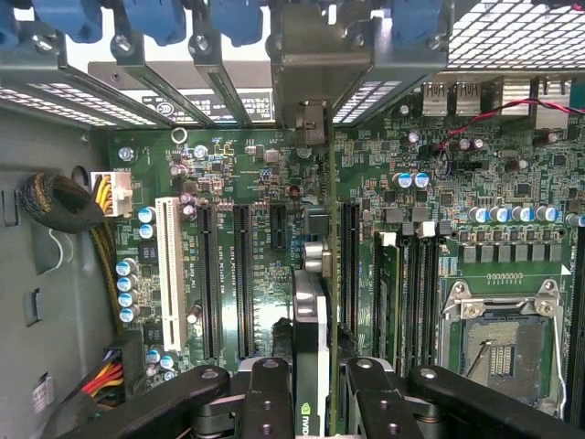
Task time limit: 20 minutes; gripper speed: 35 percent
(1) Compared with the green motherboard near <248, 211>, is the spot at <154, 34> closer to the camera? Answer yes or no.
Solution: yes
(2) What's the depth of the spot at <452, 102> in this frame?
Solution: The depth is 19.0 cm.
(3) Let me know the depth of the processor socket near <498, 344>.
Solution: Approximately 21.8 cm.
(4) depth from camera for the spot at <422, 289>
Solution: Roughly 21.3 cm from the viewpoint.
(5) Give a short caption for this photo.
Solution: Robot gripper inside an open computer case
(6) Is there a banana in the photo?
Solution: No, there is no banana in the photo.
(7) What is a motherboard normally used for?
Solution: Connecting a computer's components
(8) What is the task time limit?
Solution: 20 minutes
